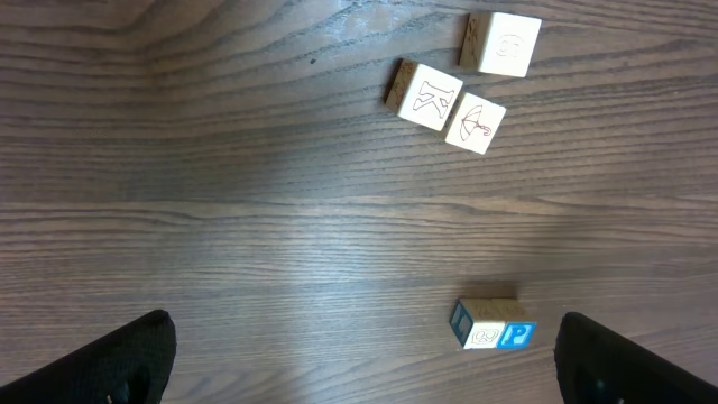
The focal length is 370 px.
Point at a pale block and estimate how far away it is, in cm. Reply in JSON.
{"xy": [424, 89], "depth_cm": 19.8}
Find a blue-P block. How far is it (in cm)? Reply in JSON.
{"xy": [514, 340], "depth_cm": 30.9}
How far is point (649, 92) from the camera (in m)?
0.263
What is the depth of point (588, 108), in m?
0.259
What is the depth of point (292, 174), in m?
0.237
